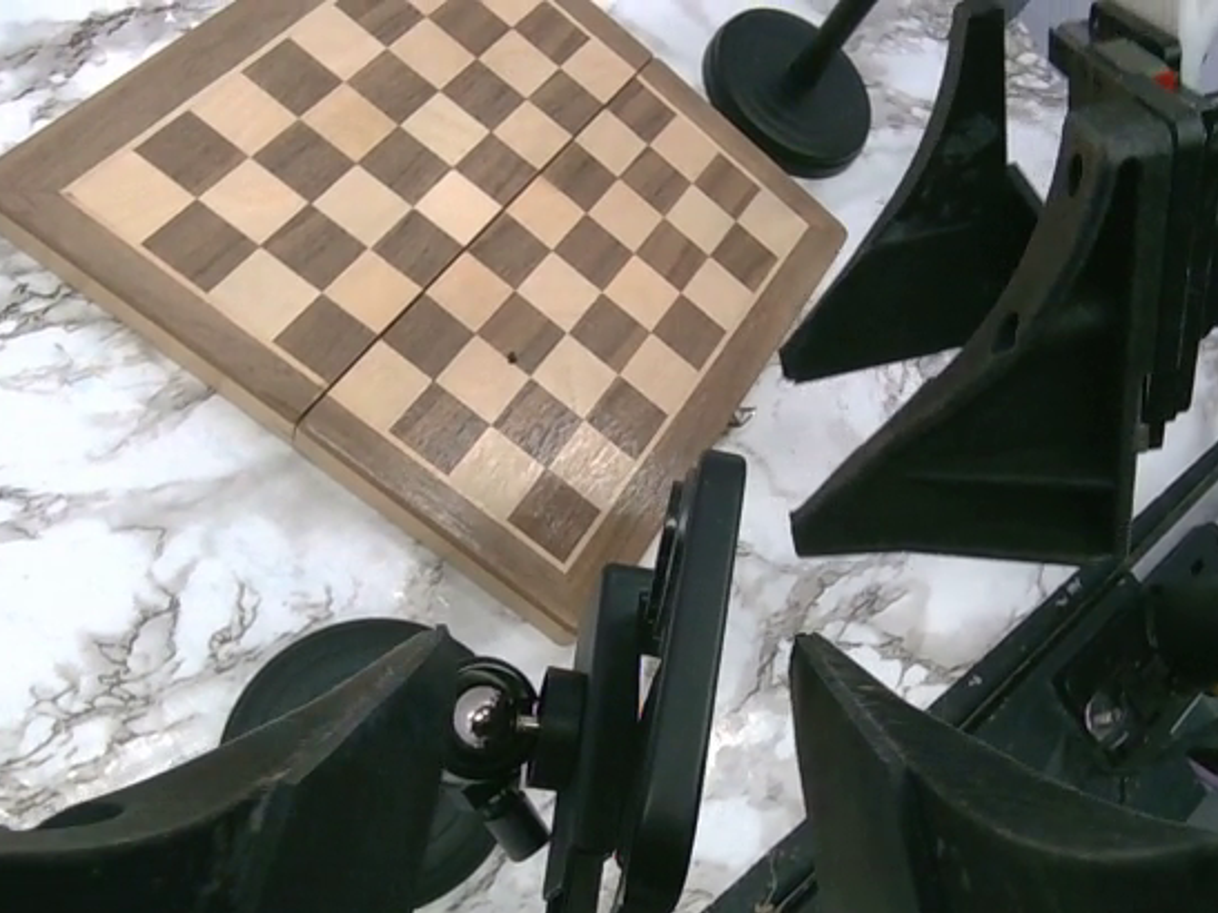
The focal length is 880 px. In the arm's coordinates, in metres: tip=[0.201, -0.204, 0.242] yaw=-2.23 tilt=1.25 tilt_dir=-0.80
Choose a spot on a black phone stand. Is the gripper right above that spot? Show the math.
Black phone stand: at (591, 769)
Where the gripper would land: (621, 654)
Error right in the image: about 0.006 m (measured parallel to the ground, though from here the point appears left of the landing spot)
Error up in the image: about -0.017 m
Image right, in the arm's axes = (cos(yaw), sin(yaw)) = (cos(-2.23), sin(-2.23)) = (-0.612, -0.790)
Image up, in the arm's axes = (-sin(yaw), cos(yaw)) = (0.790, -0.612)
Move = error right * image right + error up * image up = 0.006 * (-0.612, -0.790) + (-0.017) * (0.790, -0.612) = (-0.017, 0.006) m
Target = tip + move = (0.201, -0.204) + (-0.017, 0.006) = (0.184, -0.198) m
Distance to move = sqrt((-0.017)^2 + 0.006^2) = 0.018 m
Lined up (within 0.02 m)? 0.018 < 0.02, so yes
